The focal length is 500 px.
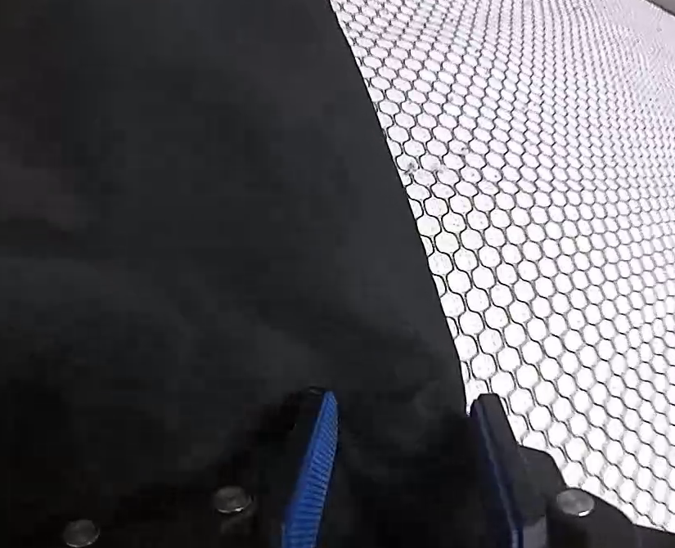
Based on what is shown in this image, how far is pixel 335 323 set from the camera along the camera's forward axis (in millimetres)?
145

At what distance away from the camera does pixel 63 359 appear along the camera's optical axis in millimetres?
116

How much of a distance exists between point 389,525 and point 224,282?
82mm

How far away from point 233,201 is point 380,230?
4.9cm

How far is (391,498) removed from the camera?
13.0cm

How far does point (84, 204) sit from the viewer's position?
0.442 ft

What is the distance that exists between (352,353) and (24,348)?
9.1cm

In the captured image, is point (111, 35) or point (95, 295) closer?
point (95, 295)

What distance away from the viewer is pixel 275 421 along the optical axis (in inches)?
5.00

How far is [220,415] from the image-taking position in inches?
4.86

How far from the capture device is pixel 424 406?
0.467 feet

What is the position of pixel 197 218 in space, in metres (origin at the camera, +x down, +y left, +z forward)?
(-0.016, 0.042, 0.146)

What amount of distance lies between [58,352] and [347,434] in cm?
8.1

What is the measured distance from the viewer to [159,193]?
14.6 centimetres

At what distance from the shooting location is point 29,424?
0.349 feet

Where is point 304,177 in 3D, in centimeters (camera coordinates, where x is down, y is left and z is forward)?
(-3.2, 1.1, 16.6)

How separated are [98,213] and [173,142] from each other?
3.5 cm

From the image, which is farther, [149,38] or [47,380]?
[149,38]

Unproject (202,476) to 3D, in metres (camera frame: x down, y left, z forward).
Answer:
(0.049, 0.034, 0.115)

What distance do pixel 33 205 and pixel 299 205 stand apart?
0.274 ft
